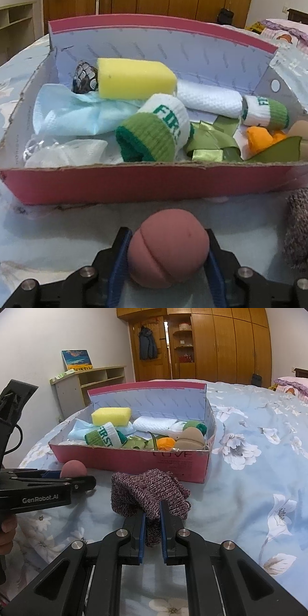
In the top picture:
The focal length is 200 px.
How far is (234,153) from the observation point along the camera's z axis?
0.161 meters

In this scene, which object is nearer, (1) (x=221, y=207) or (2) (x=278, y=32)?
(1) (x=221, y=207)

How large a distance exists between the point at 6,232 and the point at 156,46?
0.233 m

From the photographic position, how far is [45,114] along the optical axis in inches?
5.61

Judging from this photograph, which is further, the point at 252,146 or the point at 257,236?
the point at 252,146

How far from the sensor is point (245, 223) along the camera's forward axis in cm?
13.9

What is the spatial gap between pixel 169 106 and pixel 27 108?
4.70 inches

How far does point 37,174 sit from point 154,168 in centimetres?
6.7

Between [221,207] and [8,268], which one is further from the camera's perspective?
[221,207]

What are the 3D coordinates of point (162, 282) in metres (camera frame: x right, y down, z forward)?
(0.004, 0.062, 0.084)

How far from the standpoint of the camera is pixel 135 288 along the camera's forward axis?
10.3 cm

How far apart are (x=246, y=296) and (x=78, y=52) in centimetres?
25.7

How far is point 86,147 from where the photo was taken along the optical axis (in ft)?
0.449

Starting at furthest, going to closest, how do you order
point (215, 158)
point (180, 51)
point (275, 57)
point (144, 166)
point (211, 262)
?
point (275, 57), point (180, 51), point (215, 158), point (144, 166), point (211, 262)

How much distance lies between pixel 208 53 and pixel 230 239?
208 mm

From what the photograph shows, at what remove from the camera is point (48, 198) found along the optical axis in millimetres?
124

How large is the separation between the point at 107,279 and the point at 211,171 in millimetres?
81

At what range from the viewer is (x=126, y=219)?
13.4 cm

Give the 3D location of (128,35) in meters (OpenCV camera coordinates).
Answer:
(-0.030, -0.133, 0.197)

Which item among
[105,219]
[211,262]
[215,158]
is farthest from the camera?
[215,158]

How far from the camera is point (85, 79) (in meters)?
0.184

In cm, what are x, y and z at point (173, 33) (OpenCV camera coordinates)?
(2.0, -13.7, 20.0)

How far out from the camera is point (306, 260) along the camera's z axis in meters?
0.090
